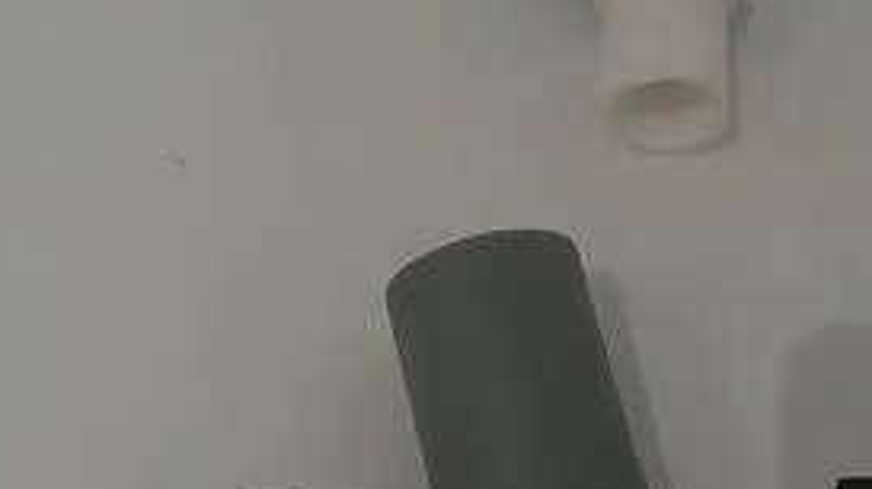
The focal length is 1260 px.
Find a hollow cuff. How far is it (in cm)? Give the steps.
Location: (512, 397)
Opposite edges: (413, 413), (608, 362)
Span in pixels = sqrt((608 - 413)^2 + (413 - 362)^2) = 202 px
Physical span ≈ 2.7 cm
Depth = focal length * physical span / span in pixels = 1260 * 2.7 / 202 = 16.8 cm
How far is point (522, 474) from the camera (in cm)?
15.9
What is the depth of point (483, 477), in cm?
16.0
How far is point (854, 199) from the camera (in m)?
0.20
